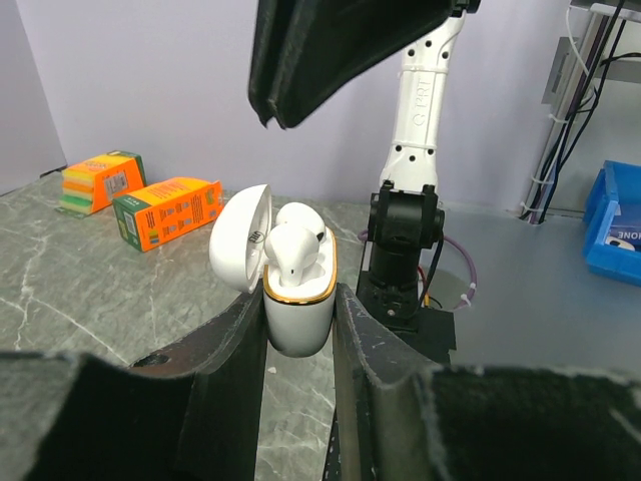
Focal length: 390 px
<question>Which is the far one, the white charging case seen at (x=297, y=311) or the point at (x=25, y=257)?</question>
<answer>That would be the point at (x=25, y=257).</answer>
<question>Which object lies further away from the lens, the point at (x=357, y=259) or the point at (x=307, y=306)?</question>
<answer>The point at (x=357, y=259) is further away.</answer>
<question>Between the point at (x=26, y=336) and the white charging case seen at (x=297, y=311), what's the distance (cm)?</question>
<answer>Close to 48.1 centimetres.</answer>
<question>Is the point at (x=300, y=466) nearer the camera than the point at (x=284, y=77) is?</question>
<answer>no</answer>
